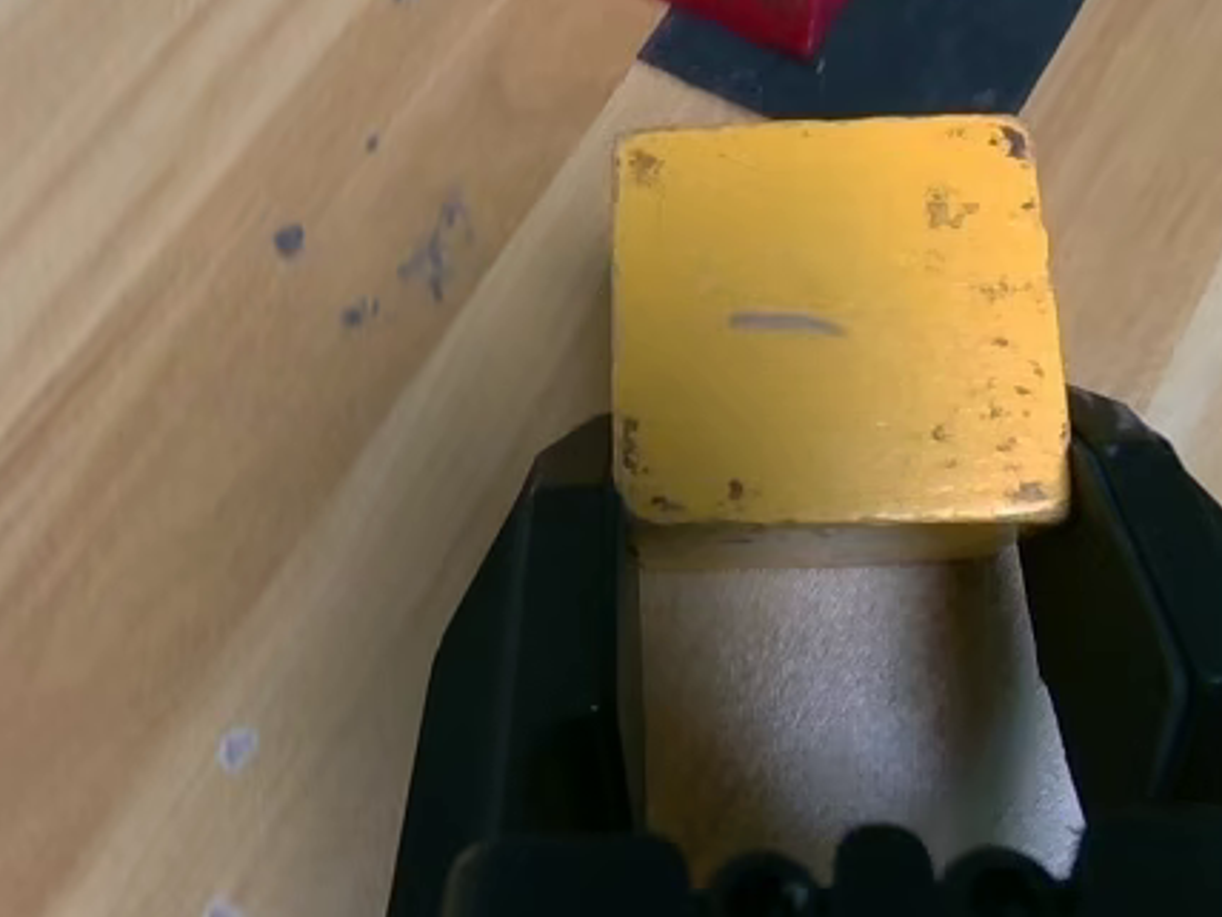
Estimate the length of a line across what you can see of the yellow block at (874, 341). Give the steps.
Actual size: about 4.3 cm
Opposite edges: (613, 351), (1056, 335)
Apparent size = sqrt((1056 - 613)^2 + (351 - 335)^2) = 443 px
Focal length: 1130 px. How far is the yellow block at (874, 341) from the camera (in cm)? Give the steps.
Depth = focal length * actual size / apparent size = 1130 * 4.3 / 443 = 11.0 cm
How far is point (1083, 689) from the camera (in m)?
0.102
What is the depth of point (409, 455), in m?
0.137
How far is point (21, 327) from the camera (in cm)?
14.3
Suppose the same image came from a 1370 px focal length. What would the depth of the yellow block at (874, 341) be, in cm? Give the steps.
Depth = focal length * actual size / apparent size = 1370 * 4.3 / 443 = 13.3 cm
